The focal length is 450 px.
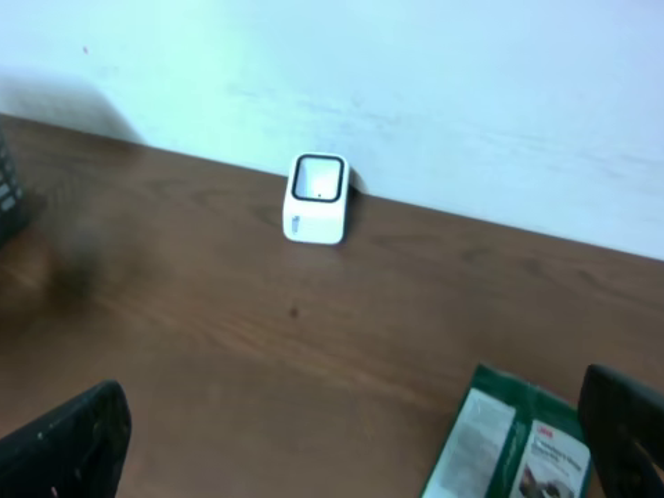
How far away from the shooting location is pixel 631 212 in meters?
0.62

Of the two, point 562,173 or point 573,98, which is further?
point 562,173

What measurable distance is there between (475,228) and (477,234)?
0.046 ft

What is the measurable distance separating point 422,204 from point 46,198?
61.9 centimetres

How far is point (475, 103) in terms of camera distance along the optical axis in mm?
589

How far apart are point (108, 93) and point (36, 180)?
19.5 centimetres

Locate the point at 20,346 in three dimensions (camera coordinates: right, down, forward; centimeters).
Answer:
(-37.3, 11.7, 54.3)

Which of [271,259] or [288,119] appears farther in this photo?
[288,119]

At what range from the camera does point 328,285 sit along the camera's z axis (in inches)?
24.40

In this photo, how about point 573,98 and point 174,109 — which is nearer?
point 573,98

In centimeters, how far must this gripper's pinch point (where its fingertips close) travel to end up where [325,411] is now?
42.0

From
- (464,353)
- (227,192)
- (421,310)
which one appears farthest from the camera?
(227,192)

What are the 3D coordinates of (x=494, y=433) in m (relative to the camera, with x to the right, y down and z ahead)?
(0.169, 0.192, 0.460)

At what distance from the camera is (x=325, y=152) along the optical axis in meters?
0.73

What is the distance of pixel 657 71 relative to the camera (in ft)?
1.62

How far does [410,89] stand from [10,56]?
741 millimetres

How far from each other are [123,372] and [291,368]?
19.2 centimetres

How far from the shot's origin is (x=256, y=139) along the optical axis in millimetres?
758

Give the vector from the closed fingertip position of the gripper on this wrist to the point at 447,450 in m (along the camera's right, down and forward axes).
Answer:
(0.114, 0.168, 0.352)

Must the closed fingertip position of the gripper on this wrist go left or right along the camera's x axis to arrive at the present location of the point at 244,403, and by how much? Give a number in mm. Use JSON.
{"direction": "left", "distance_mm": 98}

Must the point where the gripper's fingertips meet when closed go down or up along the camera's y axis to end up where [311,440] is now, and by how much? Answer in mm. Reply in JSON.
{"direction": "down", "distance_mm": 165}

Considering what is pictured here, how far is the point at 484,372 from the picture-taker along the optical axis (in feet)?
1.71

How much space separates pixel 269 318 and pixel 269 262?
0.10m

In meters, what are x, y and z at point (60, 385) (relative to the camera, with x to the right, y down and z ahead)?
(-0.305, 0.153, 0.508)

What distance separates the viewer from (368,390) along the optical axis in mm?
508

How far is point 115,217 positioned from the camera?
0.71m

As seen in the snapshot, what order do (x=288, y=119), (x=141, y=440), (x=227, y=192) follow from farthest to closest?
(x=227, y=192), (x=288, y=119), (x=141, y=440)
